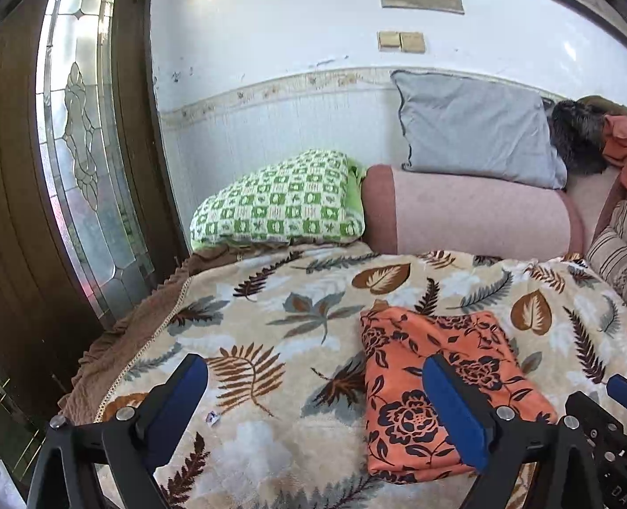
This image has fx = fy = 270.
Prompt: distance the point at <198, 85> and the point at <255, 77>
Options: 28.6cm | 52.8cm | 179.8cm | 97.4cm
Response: 28.6cm

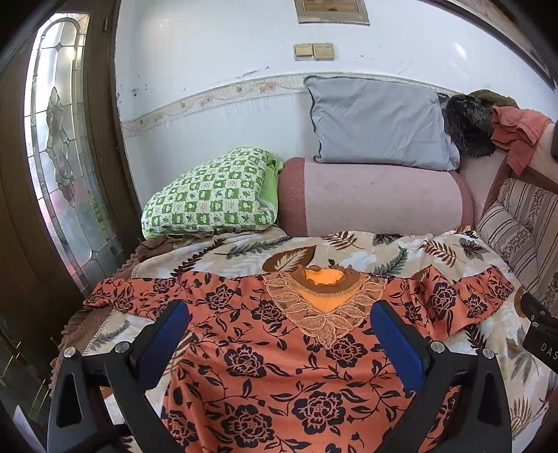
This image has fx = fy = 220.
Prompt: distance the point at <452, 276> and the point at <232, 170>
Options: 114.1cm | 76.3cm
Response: 76.3cm

